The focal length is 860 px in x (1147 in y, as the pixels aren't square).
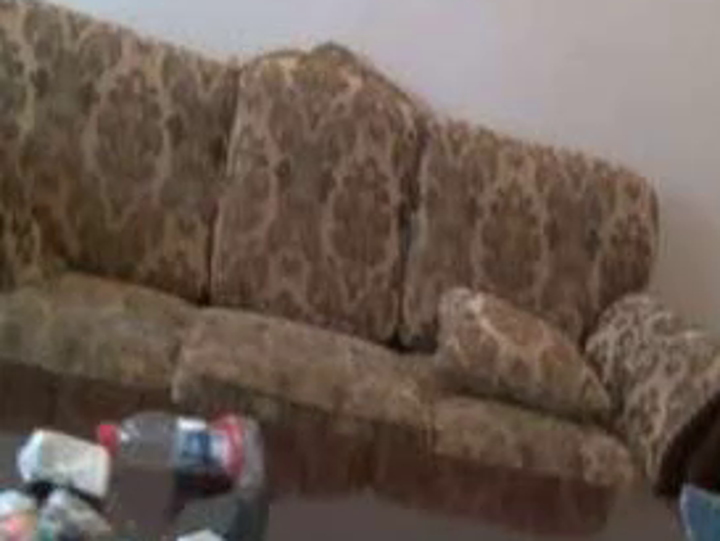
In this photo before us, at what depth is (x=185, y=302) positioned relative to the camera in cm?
249.1

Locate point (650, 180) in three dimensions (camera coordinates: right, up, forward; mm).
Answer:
(1037, 240, 2979)

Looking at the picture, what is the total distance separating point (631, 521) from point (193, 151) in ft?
4.98

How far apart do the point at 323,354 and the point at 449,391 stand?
0.33 meters

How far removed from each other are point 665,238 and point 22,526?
2.54 m

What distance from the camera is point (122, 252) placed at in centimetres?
246.3

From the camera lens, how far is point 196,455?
4.059 ft

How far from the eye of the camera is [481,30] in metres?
2.89

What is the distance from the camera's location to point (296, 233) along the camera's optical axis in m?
2.53

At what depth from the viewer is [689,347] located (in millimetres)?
2134

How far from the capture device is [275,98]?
100.95 inches

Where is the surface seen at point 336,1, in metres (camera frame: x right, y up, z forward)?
(-0.073, 0.672, 2.846)

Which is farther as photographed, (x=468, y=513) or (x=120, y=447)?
(x=468, y=513)

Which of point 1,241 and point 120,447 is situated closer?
point 120,447

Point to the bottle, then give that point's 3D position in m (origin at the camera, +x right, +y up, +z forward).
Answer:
[185, 447], at (-0.239, -0.183, 1.226)

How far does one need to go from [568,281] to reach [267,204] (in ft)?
3.05

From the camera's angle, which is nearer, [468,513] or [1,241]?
[468,513]

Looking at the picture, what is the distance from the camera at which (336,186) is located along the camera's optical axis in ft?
8.39
